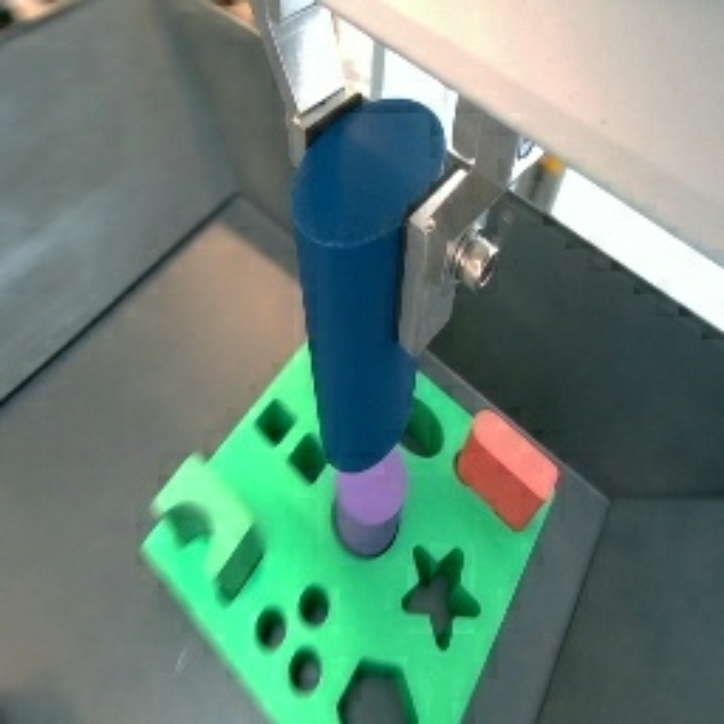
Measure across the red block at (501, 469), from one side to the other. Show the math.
Real size: about 5.1 cm
Opposite edges: (479, 492), (529, 442)
Apparent size = sqrt((529 - 479)^2 + (492 - 442)^2) = 71 px
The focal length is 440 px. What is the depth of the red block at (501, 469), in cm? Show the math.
Depth = focal length * real size / apparent size = 440 * 5.1 / 71 = 31.6 cm
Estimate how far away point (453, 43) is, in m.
0.08
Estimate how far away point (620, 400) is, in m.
0.37
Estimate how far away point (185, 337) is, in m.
0.47
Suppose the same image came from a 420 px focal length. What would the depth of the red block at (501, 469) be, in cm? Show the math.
Depth = focal length * real size / apparent size = 420 * 5.1 / 71 = 30.2 cm
